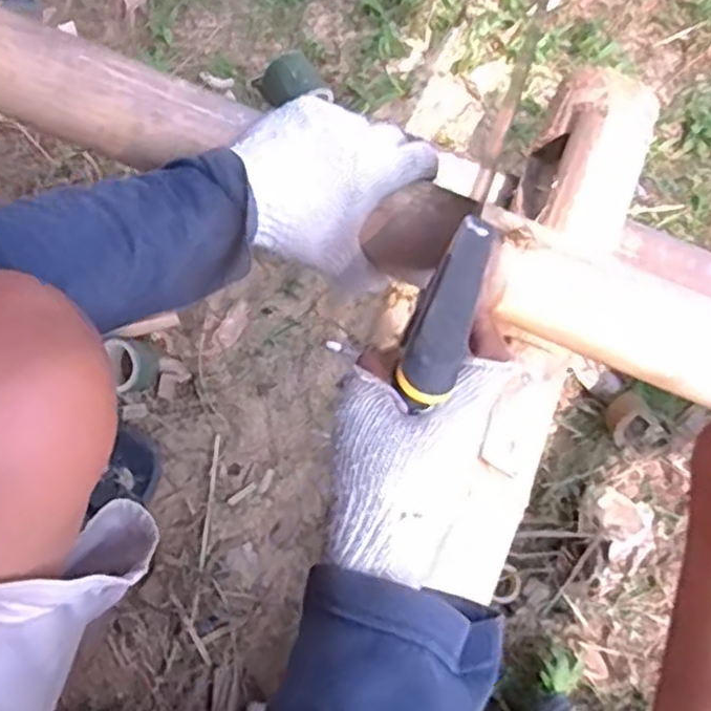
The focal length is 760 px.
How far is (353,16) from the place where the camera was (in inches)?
35.17

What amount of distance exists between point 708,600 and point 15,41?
0.618 metres

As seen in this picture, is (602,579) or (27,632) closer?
(27,632)

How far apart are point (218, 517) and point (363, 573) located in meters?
0.401

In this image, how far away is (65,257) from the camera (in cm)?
39.2

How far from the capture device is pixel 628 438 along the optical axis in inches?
30.14

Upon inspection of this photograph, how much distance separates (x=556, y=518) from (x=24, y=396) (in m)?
0.574

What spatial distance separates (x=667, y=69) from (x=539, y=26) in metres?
0.161

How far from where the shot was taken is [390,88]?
2.802 ft

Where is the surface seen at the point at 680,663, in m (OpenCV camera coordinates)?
(0.204, 0.196, 0.516)

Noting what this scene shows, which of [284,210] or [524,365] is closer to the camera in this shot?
[284,210]

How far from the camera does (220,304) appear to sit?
772mm

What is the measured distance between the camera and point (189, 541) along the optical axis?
72.5cm

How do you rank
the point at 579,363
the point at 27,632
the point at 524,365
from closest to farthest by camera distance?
the point at 27,632 < the point at 524,365 < the point at 579,363

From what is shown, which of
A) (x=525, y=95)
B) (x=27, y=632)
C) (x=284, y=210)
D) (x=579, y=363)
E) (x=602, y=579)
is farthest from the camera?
(x=525, y=95)

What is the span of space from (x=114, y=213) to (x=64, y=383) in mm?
165

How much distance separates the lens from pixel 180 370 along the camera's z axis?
753 mm

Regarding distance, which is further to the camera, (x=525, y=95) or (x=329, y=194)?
(x=525, y=95)

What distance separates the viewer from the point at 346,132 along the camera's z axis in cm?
51.8

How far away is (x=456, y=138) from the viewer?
838 mm

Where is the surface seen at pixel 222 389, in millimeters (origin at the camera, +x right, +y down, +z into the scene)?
(-133, 34, 749)

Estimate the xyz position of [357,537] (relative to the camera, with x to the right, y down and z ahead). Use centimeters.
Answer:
(0.0, 8.6, 36.5)

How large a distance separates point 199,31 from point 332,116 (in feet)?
1.431
